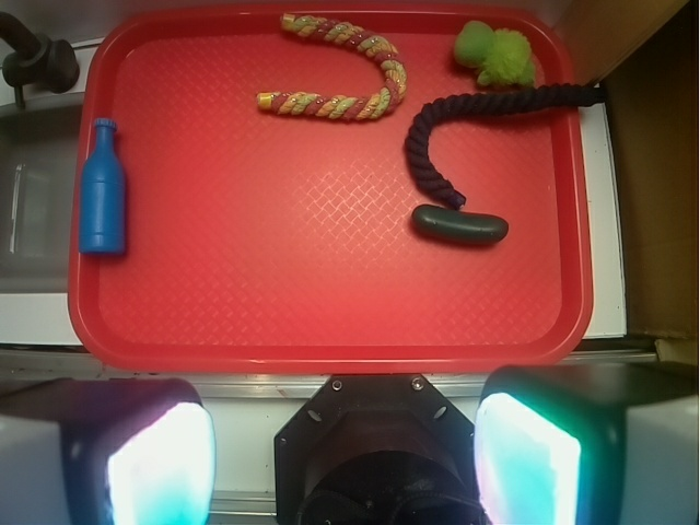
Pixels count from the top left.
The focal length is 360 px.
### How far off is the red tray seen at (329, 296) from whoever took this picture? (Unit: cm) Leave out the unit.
28.9

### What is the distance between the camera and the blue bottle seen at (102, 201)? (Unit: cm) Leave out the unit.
27.7

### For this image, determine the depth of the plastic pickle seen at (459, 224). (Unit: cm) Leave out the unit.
27.3

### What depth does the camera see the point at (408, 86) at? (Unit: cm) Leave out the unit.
30.1

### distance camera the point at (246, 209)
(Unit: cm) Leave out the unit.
29.6

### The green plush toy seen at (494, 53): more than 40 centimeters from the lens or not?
no

